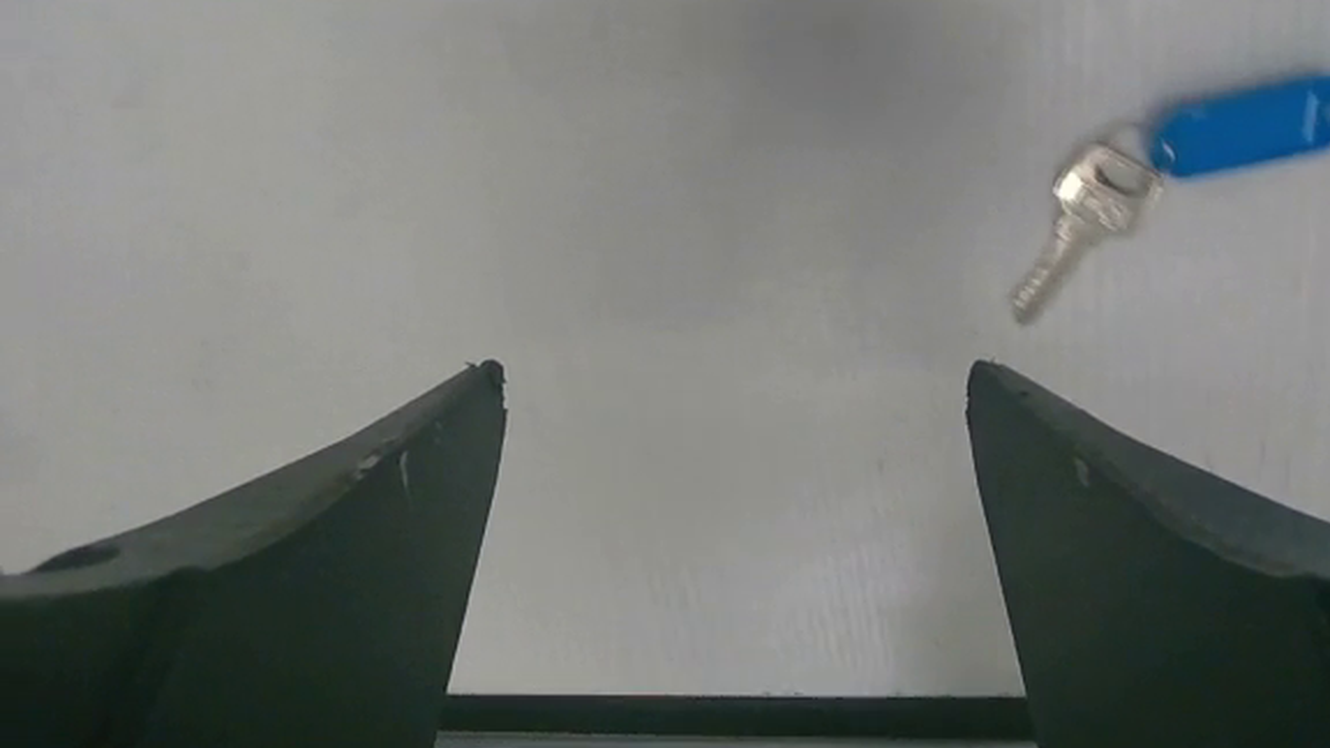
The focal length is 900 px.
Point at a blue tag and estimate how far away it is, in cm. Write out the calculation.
Location: (1296, 116)
Edges: (1249, 89), (1266, 161)
Span in the image = √((1266 - 1249)² + (161 - 89)²) = 74 px
Real span ≈ 1.8 cm
Depth = focal length × real span / span in the image = 900 × 1.8 / 74 = 21.9 cm
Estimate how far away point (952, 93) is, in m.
0.230
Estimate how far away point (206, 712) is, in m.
0.065
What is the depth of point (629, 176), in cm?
25.1
